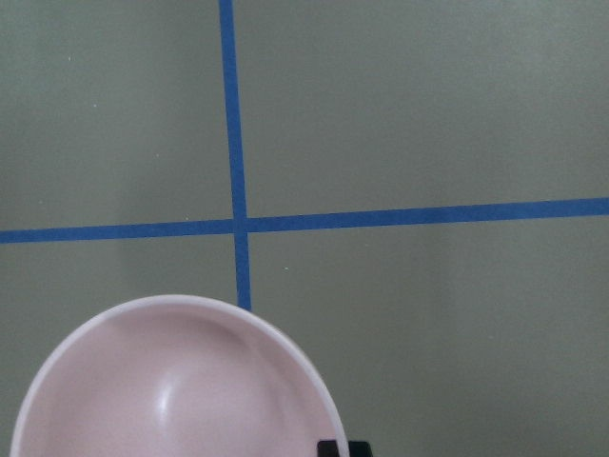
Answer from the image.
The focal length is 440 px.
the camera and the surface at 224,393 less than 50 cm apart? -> yep
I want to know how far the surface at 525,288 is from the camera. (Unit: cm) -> 26.6 cm
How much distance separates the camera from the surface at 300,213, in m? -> 0.296 m
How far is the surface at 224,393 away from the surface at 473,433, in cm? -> 16.7 cm
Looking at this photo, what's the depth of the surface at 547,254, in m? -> 0.263 m
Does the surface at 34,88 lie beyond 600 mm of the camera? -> nope
